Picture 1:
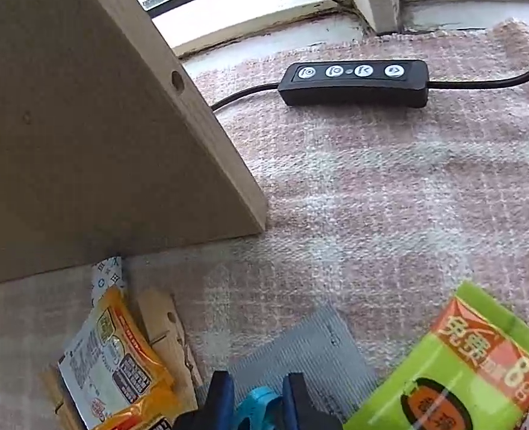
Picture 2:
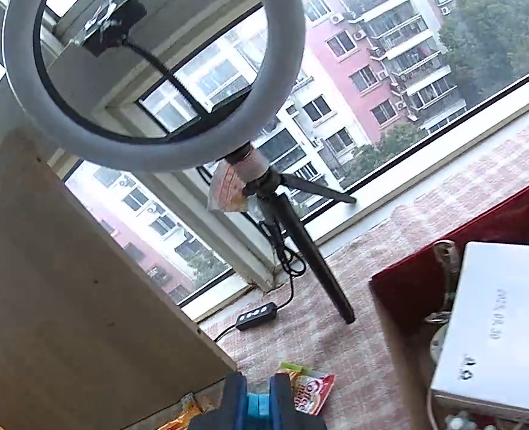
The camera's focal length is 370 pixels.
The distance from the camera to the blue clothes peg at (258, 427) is 103 mm.
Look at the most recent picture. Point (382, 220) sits 476 mm from the camera.
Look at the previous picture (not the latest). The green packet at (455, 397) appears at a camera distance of 89 mm.
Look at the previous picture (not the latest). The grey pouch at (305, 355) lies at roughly 126 mm from the camera.
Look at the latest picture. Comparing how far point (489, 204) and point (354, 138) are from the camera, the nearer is point (489, 204).
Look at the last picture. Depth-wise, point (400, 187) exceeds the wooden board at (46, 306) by 75 mm.
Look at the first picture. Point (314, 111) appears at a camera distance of 170 mm.
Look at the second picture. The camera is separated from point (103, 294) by 403 mm.
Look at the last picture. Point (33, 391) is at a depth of 470 mm.
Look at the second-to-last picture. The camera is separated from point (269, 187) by 163 mm.
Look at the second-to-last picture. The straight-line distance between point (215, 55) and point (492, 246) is 182 mm.
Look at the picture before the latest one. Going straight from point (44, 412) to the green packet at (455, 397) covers 214 mm.
